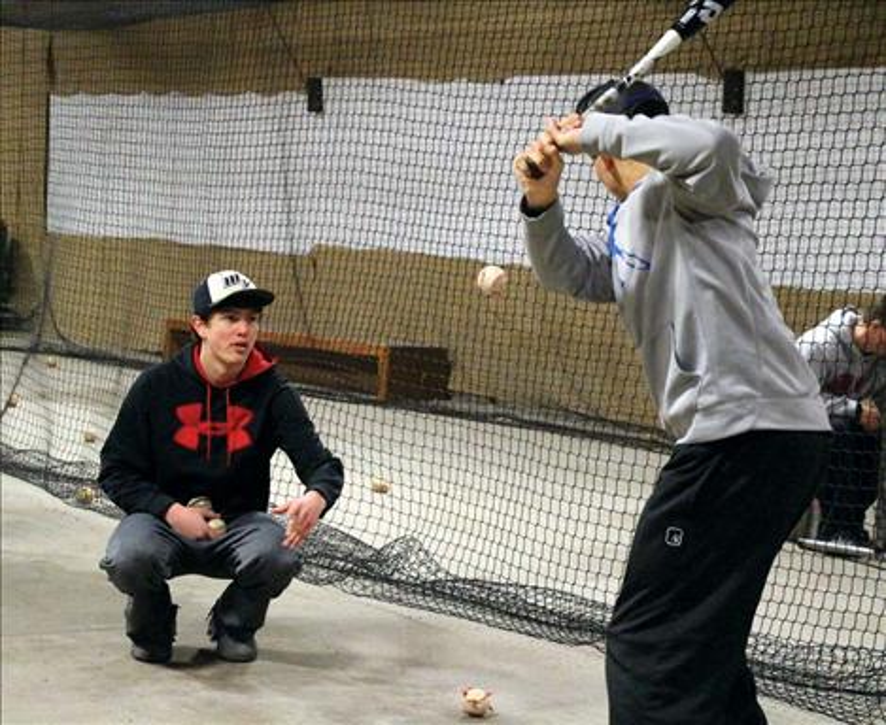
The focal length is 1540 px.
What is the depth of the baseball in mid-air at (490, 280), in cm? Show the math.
Edge pixels: (476, 279), (508, 279)
True span: about 10.1 cm
Span in the image = 508 - 476 = 32 px
Distance = focal length * true span / span in the image = 1540 * 10.1 / 32 = 486.1 cm
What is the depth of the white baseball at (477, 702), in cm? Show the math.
Edge pixels: (461, 702), (492, 702)
True span: about 8.2 cm
Span in the image = 492 - 461 = 31 px
Distance = focal length * true span / span in the image = 1540 * 8.2 / 31 = 407.4 cm
